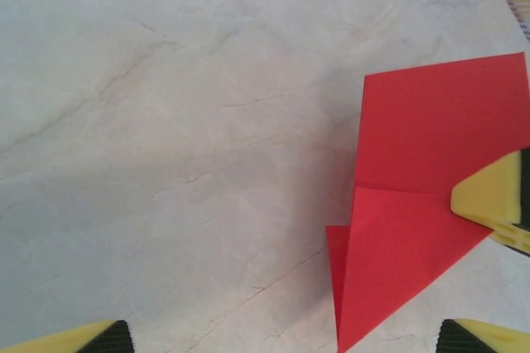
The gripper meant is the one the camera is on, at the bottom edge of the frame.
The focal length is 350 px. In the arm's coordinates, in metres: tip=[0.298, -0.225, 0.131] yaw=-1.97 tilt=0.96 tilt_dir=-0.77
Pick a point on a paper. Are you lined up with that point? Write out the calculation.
Paper: at (419, 196)
Going straight down, the gripper lands at: (183, 350)
Offset right in the image ≈ 0.105 m
Offset up in the image ≈ 0.079 m
Image right, in the arm's axes = (cos(yaw), sin(yaw)) = (cos(-1.97), sin(-1.97)) = (-0.389, -0.921)
Image up, in the arm's axes = (-sin(yaw), cos(yaw)) = (0.921, -0.389)
Move = offset right * image right + offset up * image up = 0.105 * (-0.389, -0.921) + 0.079 * (0.921, -0.389) = (0.032, -0.127) m
Target = tip + move = (0.298, -0.225) + (0.032, -0.127) = (0.330, -0.352) m
Length of the move = sqrt(0.032^2 + (-0.127)^2) = 0.131 m
Lined up (within 0.02 m)? 0.131 >= 0.02, so no
